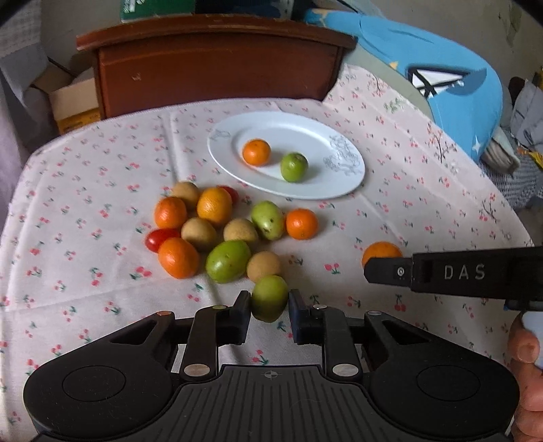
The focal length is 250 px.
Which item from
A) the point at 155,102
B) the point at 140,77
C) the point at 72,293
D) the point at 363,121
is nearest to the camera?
the point at 72,293

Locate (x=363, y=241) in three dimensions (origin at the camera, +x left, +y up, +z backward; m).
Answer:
(-0.089, -0.006, -0.236)

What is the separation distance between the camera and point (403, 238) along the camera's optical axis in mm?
248

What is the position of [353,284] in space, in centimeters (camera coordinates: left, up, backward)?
(-6.8, -4.1, -20.3)

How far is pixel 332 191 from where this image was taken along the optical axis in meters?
0.27

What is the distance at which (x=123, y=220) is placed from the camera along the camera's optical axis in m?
0.21

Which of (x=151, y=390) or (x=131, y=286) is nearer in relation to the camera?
(x=151, y=390)

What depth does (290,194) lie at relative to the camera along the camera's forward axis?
24.7 cm

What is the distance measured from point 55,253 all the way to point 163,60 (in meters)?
0.32

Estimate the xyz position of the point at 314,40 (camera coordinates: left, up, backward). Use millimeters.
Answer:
(-77, 356, -359)

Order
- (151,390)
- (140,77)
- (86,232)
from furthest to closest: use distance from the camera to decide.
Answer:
(140,77) > (86,232) > (151,390)

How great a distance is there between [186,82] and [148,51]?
8.9 cm

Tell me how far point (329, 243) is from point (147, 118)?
13.35 inches

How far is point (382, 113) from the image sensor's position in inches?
14.56

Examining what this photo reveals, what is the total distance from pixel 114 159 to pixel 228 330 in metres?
0.29

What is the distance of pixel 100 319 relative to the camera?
149 millimetres

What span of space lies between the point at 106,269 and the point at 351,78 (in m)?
0.49

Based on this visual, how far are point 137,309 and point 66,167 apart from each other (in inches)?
9.73

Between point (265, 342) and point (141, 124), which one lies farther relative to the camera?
point (141, 124)

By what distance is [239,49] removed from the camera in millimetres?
333

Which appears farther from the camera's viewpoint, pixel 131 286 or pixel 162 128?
pixel 162 128

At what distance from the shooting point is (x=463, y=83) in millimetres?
225

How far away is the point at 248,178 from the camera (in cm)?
25.5
